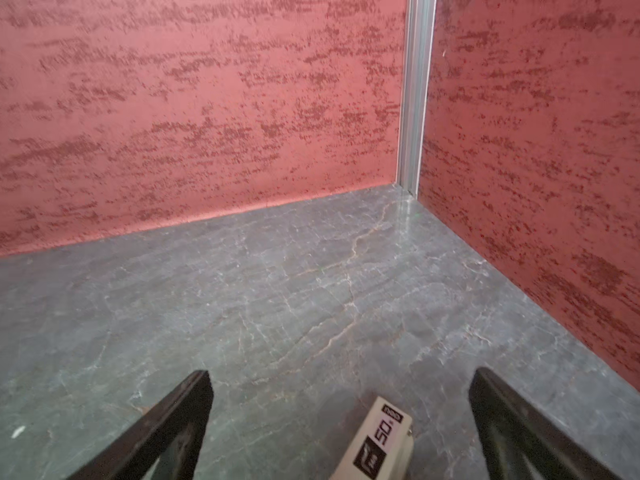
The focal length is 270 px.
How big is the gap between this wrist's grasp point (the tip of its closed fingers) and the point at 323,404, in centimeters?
13.0

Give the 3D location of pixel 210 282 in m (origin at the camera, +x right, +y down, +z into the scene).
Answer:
(-0.130, 0.047, 0.334)

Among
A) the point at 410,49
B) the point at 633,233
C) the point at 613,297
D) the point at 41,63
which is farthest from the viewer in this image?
the point at 410,49

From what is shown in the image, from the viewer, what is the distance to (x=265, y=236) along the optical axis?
40.3cm

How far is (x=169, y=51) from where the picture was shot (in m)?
0.37

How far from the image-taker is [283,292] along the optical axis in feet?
1.01

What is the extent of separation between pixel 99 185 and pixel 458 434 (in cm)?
53.5

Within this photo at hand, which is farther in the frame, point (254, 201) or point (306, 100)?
point (254, 201)

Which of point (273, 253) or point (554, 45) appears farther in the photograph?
point (273, 253)

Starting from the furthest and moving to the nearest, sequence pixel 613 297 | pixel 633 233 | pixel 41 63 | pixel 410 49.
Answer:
pixel 410 49
pixel 41 63
pixel 613 297
pixel 633 233

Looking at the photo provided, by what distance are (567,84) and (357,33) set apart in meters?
0.29

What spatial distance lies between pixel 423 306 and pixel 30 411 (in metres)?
0.34

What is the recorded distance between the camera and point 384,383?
0.21m

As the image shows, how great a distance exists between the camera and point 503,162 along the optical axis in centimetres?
32.0

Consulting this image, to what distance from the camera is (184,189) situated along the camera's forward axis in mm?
461

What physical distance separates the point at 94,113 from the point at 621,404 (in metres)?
0.62

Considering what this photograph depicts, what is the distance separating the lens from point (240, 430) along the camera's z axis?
0.657 feet

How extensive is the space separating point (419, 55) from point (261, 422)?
1.642 ft

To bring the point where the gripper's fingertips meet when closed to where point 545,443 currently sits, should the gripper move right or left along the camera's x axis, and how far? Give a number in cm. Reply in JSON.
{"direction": "right", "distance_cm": 4.8}

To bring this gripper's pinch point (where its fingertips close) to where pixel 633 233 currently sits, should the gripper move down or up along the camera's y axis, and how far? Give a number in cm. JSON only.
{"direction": "up", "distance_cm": 5.4}

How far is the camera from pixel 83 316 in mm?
310

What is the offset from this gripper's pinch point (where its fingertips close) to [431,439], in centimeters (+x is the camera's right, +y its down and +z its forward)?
(6.8, 7.6, 8.2)

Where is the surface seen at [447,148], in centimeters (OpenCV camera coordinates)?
(20.5, -13.7, 41.9)

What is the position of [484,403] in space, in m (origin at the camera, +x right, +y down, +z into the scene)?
(0.054, 0.050, 0.086)

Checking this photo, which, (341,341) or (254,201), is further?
(254,201)

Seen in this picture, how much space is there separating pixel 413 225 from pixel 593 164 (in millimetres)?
201

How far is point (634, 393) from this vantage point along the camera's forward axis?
0.606ft
